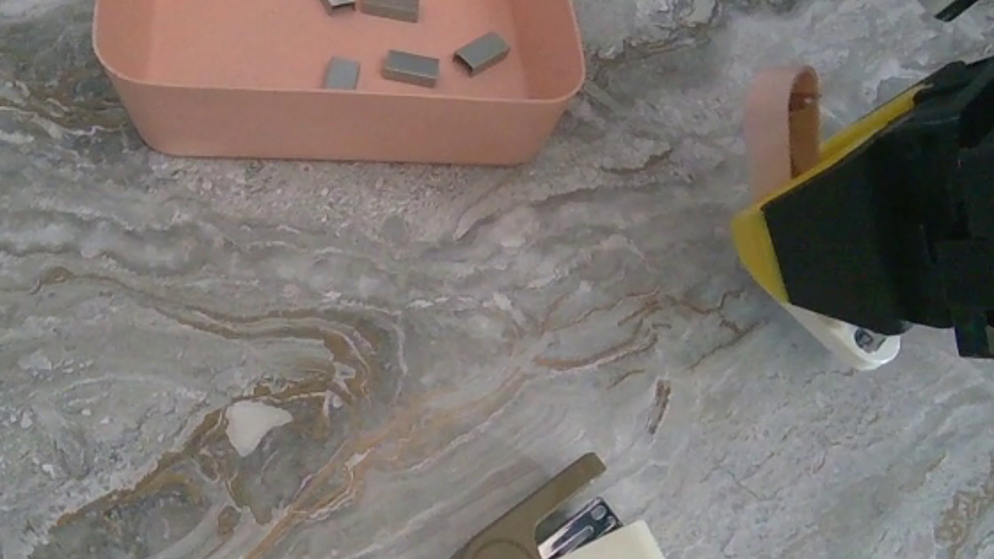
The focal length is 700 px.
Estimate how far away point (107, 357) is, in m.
0.238
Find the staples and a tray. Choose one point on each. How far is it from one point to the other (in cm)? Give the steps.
Staples: at (412, 68), depth ≈ 30.7 cm
Tray: at (338, 121), depth ≈ 26.0 cm
Gap across the image ≈ 4.9 cm
Depth gap = 30.7 − 26.0 = 4.7 cm
Total distance = √(gap across the image² + depth gap²) = √(4.9² + 4.7²) = 6.8 cm
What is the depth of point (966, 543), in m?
0.259
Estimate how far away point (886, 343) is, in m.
0.248
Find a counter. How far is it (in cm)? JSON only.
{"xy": [125, 414], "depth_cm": 23.1}
